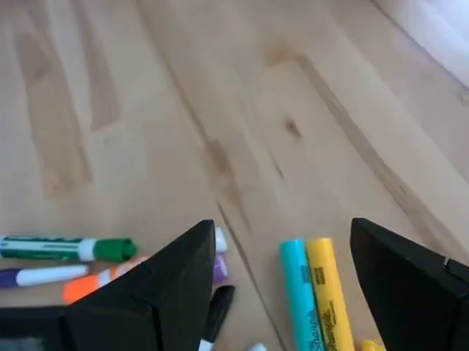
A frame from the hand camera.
When adding a border on one side to centre the teal marker seen at column 305, row 319, which side gets the border, right or left?

right

Is more or less of the teal marker seen at column 305, row 319 found on the photo's left half than on its right half?

less

